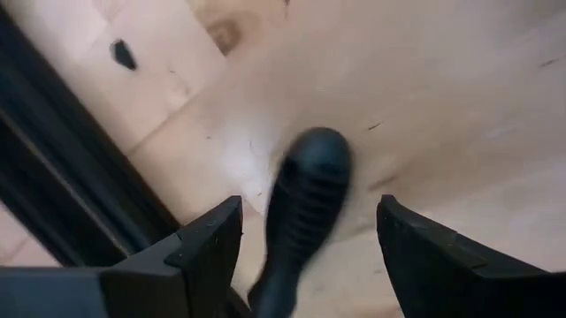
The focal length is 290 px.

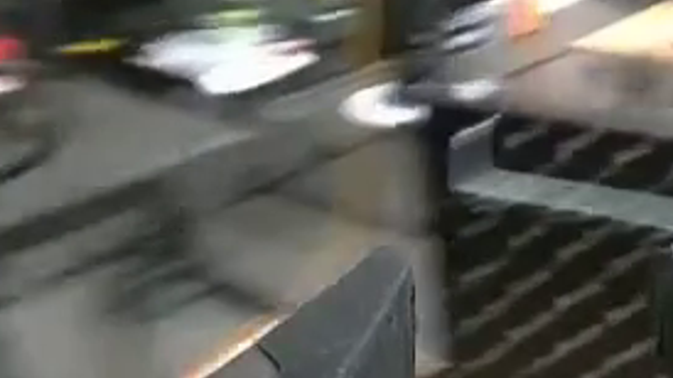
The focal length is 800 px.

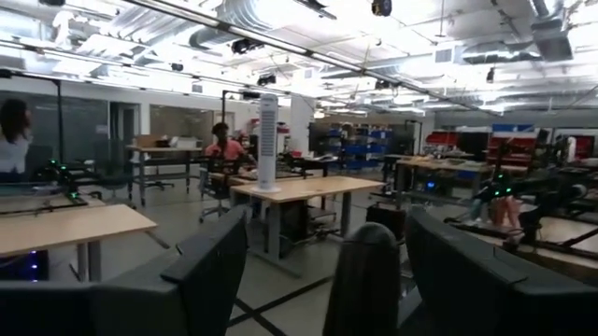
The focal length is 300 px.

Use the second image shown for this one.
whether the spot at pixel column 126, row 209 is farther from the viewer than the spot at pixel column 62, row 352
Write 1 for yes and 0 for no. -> 0
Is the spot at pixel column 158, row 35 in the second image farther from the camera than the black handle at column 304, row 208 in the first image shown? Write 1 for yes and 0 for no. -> 1
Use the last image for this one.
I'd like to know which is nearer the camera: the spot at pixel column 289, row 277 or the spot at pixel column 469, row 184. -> spot at pixel column 289, row 277
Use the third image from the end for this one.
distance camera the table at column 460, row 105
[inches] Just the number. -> 3.5
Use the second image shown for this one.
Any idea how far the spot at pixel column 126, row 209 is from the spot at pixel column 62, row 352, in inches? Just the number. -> 65.0
